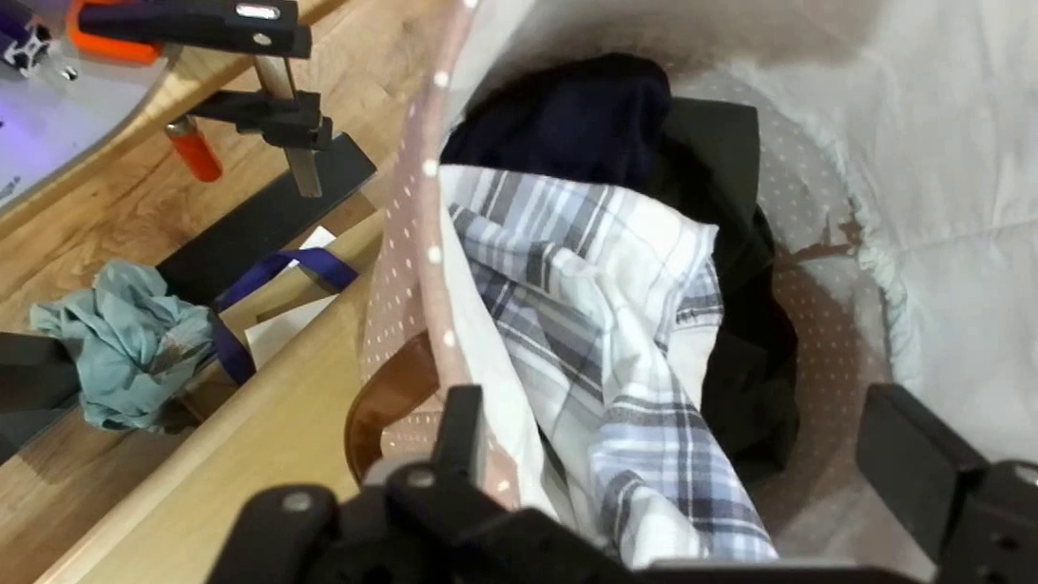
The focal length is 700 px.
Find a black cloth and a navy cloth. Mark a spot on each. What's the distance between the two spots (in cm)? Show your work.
Black cloth: at (745, 399), depth ≈ 51.7 cm
Navy cloth: at (561, 124), depth ≈ 37.1 cm
Gap across the image ≈ 21.2 cm
Depth gap = 51.7 − 37.1 = 14.6 cm
Total distance = √(gap across the image² + depth gap²) = √(21.2² + 14.6²) = 25.7 cm
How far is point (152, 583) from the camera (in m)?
0.598
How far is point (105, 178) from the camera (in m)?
1.011
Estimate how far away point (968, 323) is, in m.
0.411
